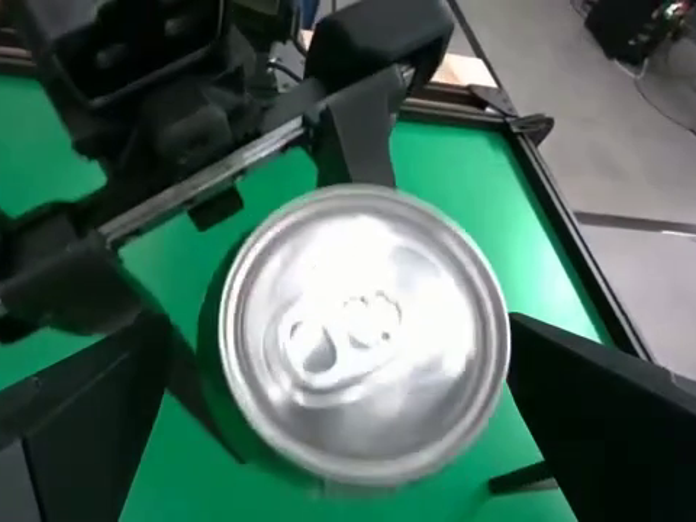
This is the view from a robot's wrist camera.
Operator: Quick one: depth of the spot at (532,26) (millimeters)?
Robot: Maybe 2997 millimeters.
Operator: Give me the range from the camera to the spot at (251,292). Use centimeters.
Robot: The camera is 9 centimeters from the spot at (251,292).
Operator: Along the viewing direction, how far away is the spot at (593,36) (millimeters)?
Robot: 3182 millimeters.
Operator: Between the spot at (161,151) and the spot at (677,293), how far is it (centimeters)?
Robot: Estimated: 225 centimeters.
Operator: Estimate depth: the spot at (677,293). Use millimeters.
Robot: Estimated at 1949 millimeters.
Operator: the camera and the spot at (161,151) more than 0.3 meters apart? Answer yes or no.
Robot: no
